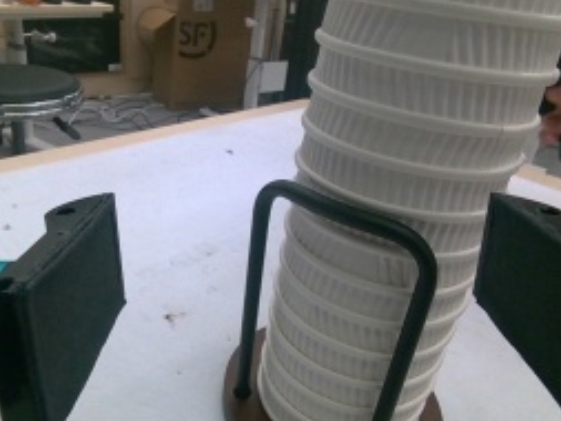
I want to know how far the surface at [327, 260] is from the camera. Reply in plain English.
Its depth is about 6.7in.
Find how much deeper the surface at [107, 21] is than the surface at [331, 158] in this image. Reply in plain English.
Close to 99.6in.
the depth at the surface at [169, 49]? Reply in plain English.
That's 104.5in.
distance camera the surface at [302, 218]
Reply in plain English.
Roughly 6.9in.
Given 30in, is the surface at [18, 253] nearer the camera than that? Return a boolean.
True
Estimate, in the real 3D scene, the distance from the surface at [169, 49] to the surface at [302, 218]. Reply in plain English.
Just about 106.7in.
